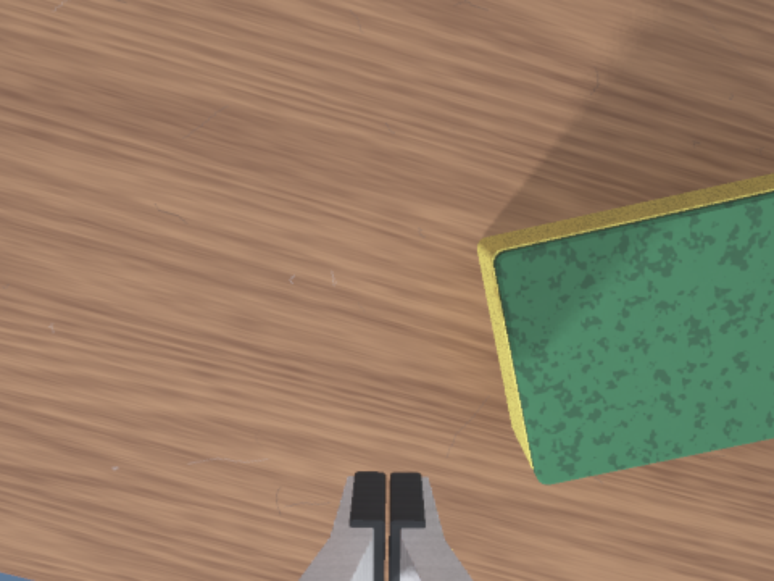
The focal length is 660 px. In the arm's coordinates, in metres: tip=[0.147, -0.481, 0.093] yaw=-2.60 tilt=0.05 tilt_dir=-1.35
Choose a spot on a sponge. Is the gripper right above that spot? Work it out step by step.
Sponge: at (699, 320)
Spot straight below the gripper: (386, 408)
Gap right in the picture ≈ 0.084 m
Gap up in the picture ≈ 0.041 m
Picture right, in the arm's axes = (cos(yaw), sin(yaw)) = (cos(-2.60), sin(-2.60)) = (-0.857, -0.516)
Picture up, in the arm's axes = (-sin(yaw), cos(yaw)) = (0.516, -0.857)
Move = gap right × picture right + gap up × picture up = 0.084 × (-0.857, -0.516) + 0.041 × (0.516, -0.857) = (-0.051, -0.078) m
Target = tip + move = (0.147, -0.481) + (-0.051, -0.078) = (0.096, -0.559) m
Distance to move = √((-0.051)² + (-0.078)²) = 0.093 m
Lined up (within 0.02 m)? 0.093 ≥ 0.02, so no
